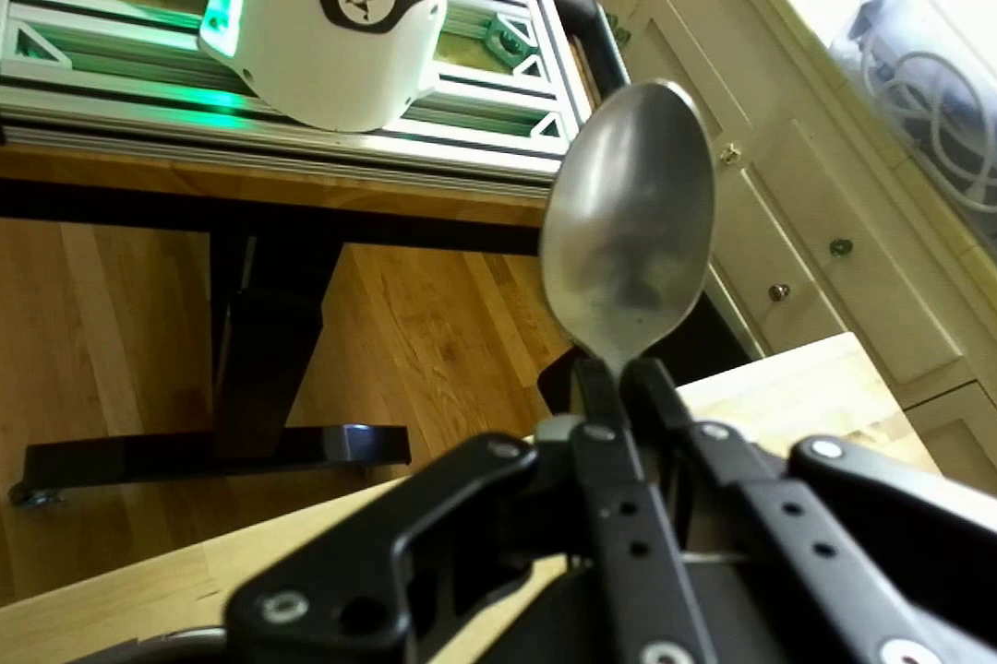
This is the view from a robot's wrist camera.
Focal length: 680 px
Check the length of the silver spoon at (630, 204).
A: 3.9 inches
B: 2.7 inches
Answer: B
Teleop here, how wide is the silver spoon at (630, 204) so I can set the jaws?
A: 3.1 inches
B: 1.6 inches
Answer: B
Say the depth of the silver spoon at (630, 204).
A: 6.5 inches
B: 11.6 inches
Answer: A
